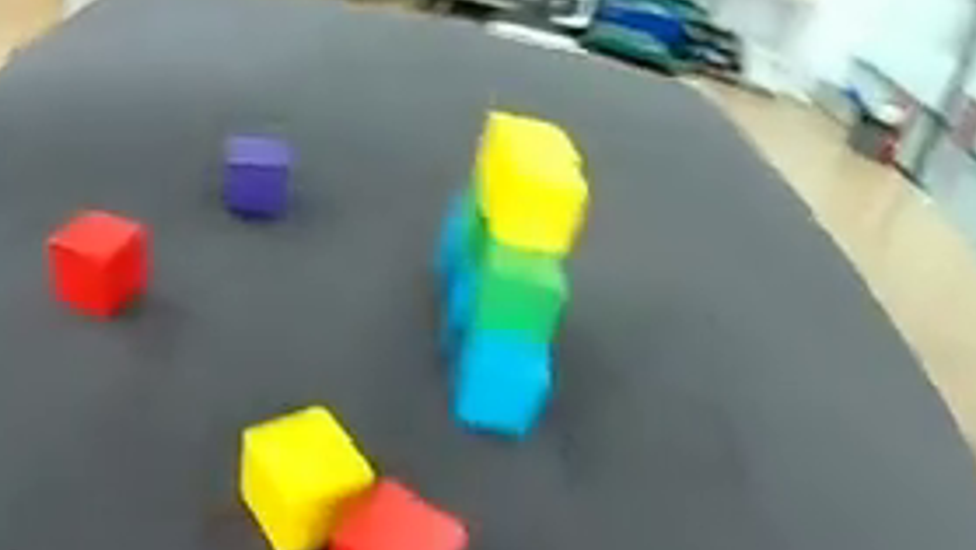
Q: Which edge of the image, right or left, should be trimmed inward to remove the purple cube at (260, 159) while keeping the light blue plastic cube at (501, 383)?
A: Left.
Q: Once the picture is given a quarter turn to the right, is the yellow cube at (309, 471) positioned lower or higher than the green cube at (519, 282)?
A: Higher.
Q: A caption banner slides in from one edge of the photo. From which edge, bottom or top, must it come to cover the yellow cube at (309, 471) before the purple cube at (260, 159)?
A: Bottom.
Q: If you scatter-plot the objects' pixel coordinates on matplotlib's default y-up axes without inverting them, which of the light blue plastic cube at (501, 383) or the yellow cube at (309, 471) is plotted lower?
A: The light blue plastic cube.
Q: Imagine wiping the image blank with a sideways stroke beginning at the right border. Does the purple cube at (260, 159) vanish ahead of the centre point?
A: No.
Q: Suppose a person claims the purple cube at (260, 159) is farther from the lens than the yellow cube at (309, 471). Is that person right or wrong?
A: Right.
